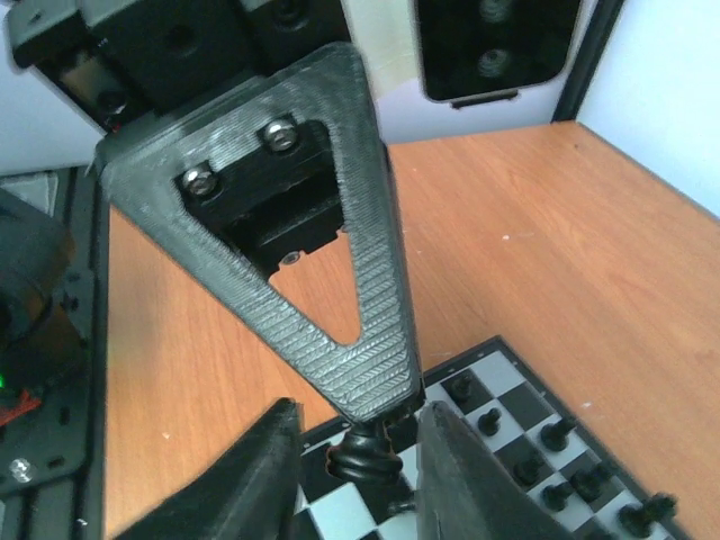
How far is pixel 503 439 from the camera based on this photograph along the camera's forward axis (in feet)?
1.036

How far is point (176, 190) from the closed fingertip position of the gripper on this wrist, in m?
0.065

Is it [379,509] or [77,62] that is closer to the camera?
[77,62]

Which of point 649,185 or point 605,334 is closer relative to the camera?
point 605,334

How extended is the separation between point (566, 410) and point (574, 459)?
38 millimetres

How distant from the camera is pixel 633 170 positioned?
0.625 metres

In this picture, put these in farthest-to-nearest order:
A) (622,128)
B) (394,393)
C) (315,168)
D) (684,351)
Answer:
(622,128)
(684,351)
(315,168)
(394,393)

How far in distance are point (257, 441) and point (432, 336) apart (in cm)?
33.8

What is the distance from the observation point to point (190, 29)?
91 mm

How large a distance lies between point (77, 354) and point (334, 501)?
0.748 ft

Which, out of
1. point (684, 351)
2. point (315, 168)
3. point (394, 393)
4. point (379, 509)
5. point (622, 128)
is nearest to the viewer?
point (394, 393)

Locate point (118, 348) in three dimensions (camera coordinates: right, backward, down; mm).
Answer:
(-202, -367, 67)

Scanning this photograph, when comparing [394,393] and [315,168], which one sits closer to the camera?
[394,393]

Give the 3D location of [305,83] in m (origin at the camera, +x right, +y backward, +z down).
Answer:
(-0.012, -0.098, -0.041)

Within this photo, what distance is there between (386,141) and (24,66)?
629mm

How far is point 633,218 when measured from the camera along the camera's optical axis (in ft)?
1.784

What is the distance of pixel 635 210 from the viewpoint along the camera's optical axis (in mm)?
556

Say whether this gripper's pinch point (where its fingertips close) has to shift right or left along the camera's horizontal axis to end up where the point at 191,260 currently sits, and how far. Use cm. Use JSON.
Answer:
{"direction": "left", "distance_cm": 3.8}

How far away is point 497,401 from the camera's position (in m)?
0.338

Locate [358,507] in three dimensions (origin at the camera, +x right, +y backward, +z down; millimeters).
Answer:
(-1, -277, 152)

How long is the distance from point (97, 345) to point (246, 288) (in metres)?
0.342

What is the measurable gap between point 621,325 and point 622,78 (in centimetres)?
45.3

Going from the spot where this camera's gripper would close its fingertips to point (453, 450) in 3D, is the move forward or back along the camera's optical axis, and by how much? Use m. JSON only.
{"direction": "back", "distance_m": 0.024}

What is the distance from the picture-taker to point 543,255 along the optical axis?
48.4 centimetres

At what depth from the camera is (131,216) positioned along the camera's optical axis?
9.6 cm

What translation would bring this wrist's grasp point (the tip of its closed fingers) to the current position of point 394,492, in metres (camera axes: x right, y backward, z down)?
(0.021, -0.190, 0.114)

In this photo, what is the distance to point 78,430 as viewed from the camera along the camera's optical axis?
308 mm
